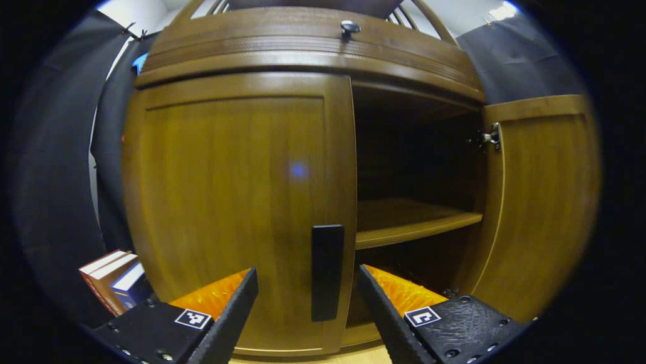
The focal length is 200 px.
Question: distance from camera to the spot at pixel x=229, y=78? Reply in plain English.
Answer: The camera sees the spot at pixel x=229, y=78 at a depth of 6.5 inches.

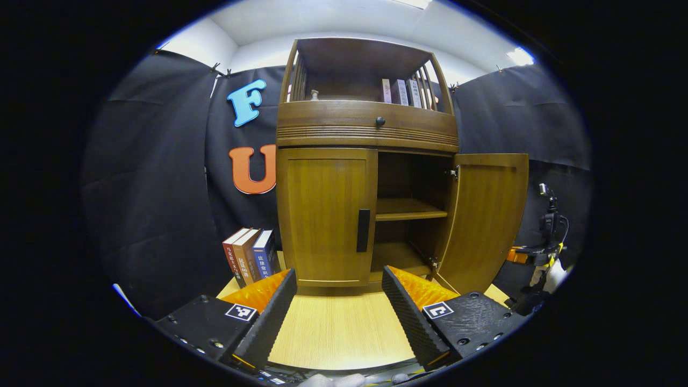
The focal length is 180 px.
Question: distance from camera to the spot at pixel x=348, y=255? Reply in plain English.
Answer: The camera sees the spot at pixel x=348, y=255 at a depth of 19.6 inches.

